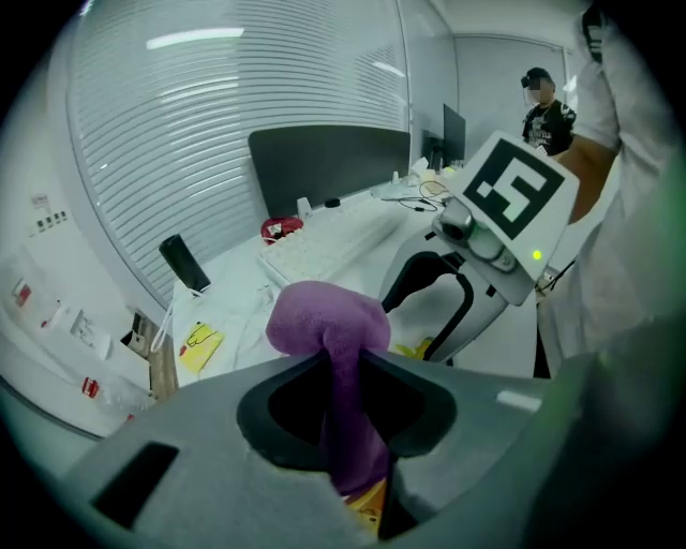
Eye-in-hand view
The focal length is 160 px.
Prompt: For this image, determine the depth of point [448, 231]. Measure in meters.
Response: The camera is 0.115 m from point [448, 231].

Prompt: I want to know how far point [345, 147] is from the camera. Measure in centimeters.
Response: The camera is 46.1 cm from point [345, 147].

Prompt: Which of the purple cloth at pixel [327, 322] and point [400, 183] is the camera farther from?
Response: Farther: point [400, 183]

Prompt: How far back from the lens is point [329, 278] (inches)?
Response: Roughly 9.2 in from the viewpoint.

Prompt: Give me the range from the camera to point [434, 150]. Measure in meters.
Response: It's 0.695 m away.

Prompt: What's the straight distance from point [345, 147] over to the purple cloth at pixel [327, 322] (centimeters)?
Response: They're about 57.5 cm apart.

